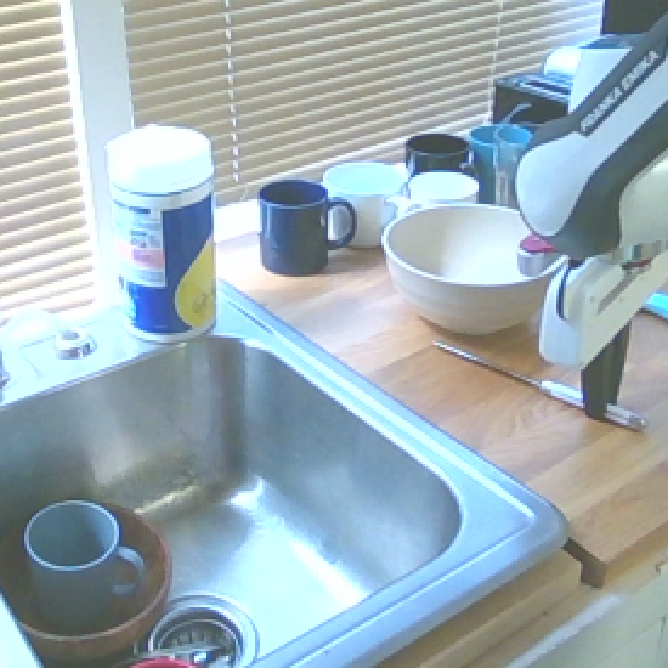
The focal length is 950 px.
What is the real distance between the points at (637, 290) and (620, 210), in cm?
23.0
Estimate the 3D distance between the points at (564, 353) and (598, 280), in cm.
6.4
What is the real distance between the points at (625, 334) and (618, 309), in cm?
6.0
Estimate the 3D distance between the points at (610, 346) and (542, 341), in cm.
9.6
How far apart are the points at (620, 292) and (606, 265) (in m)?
0.042
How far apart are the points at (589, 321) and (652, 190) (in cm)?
16.0
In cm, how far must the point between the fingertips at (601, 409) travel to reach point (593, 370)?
5.6
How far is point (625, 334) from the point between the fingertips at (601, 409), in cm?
7.8
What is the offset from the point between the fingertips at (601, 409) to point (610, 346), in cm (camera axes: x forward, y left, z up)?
-4.7, 1.2, 6.5
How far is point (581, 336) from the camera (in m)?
0.755
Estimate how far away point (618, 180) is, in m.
0.605
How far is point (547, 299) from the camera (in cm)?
76.4
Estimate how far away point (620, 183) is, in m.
0.608
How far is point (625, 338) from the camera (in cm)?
85.0
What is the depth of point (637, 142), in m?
0.578
